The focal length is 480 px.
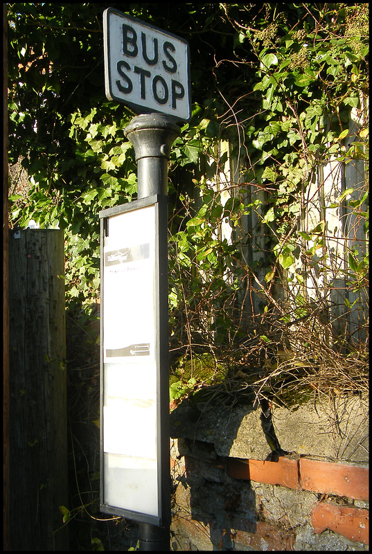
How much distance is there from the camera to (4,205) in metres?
2.55

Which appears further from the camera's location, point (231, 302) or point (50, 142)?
point (50, 142)

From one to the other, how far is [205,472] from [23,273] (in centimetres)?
180

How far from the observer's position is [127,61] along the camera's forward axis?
2.32 meters

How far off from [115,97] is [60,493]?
254cm

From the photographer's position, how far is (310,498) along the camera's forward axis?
2488 mm

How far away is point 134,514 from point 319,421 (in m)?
1.09

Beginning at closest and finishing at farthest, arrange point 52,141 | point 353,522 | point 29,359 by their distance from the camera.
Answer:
point 353,522, point 29,359, point 52,141

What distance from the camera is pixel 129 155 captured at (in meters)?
3.99

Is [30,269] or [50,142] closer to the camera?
[30,269]

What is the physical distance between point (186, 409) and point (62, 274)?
129 centimetres

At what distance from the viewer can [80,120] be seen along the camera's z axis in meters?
4.26

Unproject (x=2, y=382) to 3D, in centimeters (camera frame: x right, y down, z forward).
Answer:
(-94, 54, 246)

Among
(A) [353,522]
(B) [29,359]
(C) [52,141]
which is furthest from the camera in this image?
(C) [52,141]

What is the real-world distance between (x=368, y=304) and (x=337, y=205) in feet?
2.01

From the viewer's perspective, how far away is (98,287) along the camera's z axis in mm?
4191

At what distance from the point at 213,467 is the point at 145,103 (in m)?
2.06

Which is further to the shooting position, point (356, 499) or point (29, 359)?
point (29, 359)

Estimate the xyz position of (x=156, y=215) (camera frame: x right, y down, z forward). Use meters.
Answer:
(-0.14, -0.30, 2.33)

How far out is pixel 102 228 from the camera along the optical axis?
2.61 meters

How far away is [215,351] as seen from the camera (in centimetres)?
328

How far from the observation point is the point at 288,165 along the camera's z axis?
3.59m

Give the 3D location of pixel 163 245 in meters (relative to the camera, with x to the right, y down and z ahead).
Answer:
(-0.11, -0.15, 2.32)
